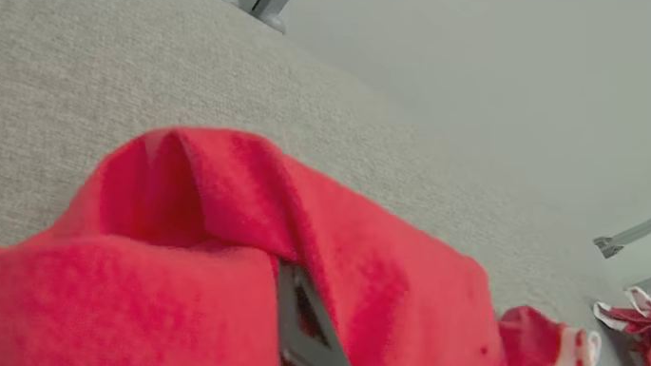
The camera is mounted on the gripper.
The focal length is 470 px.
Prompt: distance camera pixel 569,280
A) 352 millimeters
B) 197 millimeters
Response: A) 352 millimeters

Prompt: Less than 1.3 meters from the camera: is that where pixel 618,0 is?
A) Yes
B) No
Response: A) Yes

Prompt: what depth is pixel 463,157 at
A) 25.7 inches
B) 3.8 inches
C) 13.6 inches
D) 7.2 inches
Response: C) 13.6 inches

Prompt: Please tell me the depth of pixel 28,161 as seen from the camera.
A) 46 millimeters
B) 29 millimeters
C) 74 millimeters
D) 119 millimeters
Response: D) 119 millimeters

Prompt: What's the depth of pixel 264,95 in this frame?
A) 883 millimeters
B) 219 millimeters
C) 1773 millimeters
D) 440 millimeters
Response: B) 219 millimeters

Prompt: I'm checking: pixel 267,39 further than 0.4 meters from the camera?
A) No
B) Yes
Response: A) No

